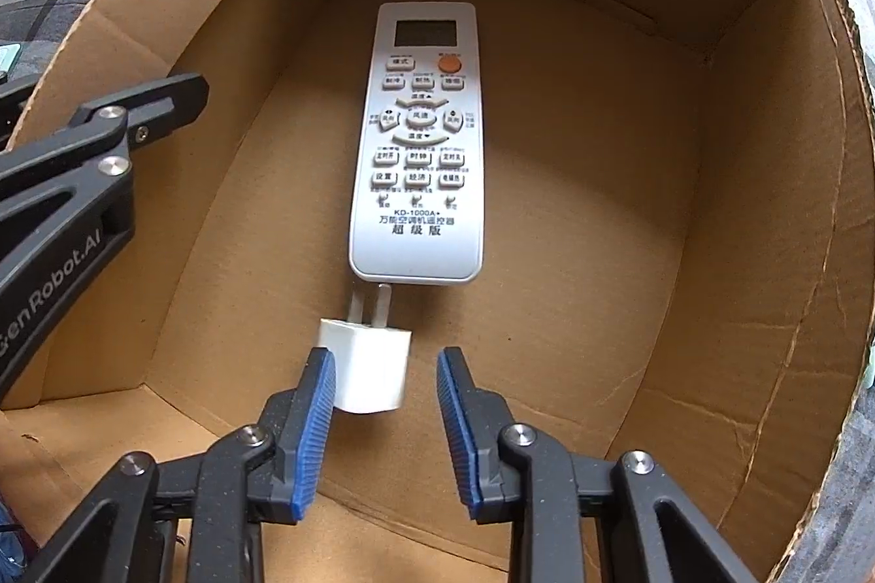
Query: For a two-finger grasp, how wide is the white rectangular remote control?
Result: 4.5 centimetres
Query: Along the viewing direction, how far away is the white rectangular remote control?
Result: 13.8 centimetres
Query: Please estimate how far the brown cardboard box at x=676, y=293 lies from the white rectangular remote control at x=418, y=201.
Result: 11.8 centimetres
